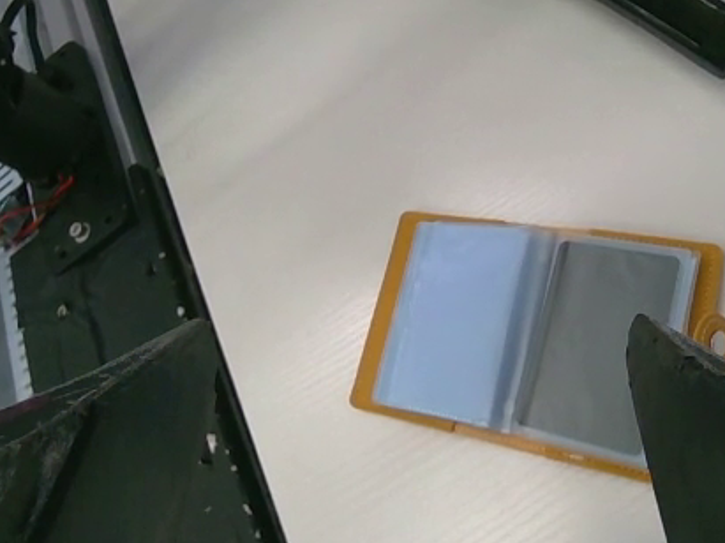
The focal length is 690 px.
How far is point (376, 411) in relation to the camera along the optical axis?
336 millimetres

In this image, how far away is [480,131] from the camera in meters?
0.363

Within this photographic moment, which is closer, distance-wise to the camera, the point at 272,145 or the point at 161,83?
the point at 272,145

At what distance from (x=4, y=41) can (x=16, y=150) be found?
0.074 m

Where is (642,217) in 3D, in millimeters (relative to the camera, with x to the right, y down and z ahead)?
(129, -25, 305)

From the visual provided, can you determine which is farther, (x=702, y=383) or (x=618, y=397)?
(x=618, y=397)

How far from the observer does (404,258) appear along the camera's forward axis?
355 millimetres

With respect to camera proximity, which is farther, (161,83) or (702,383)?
(161,83)

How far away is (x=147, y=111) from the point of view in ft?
1.649

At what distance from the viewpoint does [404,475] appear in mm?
322

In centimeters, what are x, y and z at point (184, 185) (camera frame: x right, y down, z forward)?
(-11.4, -5.5, 45.9)

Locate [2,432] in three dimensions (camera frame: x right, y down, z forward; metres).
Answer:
(-0.044, 0.020, 0.091)

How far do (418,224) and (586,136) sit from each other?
95mm

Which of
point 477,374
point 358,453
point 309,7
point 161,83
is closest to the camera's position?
point 477,374

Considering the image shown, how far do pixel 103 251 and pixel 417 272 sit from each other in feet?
0.751

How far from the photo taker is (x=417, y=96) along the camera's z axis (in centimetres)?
39.1

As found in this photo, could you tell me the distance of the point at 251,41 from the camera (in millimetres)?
476

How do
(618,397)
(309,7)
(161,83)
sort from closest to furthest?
1. (618,397)
2. (309,7)
3. (161,83)

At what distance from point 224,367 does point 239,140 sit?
0.147 meters

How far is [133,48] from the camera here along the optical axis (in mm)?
537

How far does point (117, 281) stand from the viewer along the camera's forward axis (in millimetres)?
452

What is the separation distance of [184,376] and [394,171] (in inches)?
10.41

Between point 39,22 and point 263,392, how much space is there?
0.426 meters
